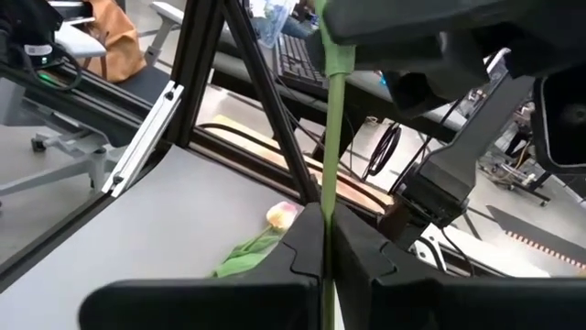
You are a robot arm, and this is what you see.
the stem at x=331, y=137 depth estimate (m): 0.09
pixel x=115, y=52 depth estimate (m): 1.02
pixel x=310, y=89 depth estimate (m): 0.66
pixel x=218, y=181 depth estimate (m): 0.41
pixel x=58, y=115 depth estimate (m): 0.97
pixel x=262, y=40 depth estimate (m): 0.85
